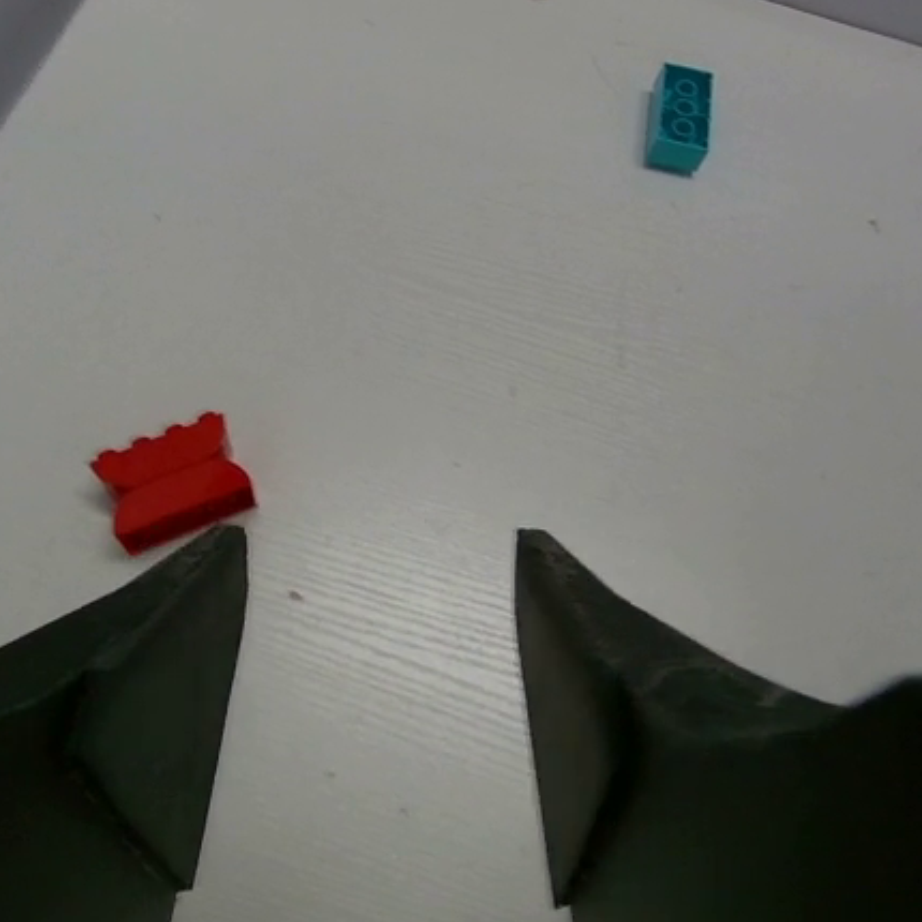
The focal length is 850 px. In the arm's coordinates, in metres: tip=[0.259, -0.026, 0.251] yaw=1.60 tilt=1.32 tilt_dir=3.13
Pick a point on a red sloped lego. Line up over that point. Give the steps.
Red sloped lego: at (206, 492)
Where the gripper would land: (321, 722)
Error right in the image: about -0.056 m
Error up in the image: about 0.092 m
Image right, in the arm's axes = (cos(yaw), sin(yaw)) = (cos(1.60), sin(1.60)) = (-0.029, 1.000)
Image up, in the arm's axes = (-sin(yaw), cos(yaw)) = (-1.000, -0.029)
Move = error right * image right + error up * image up = -0.056 * (-0.029, 1.000) + 0.092 * (-1.000, -0.029) = (-0.090, -0.059) m
New position = tip + move = (0.259, -0.026) + (-0.090, -0.059) = (0.169, -0.085) m
Length of the move = sqrt((-0.090)^2 + (-0.059)^2) = 0.108 m
Lined up before the move (within 0.02 m)? 0.108 >= 0.02, so no
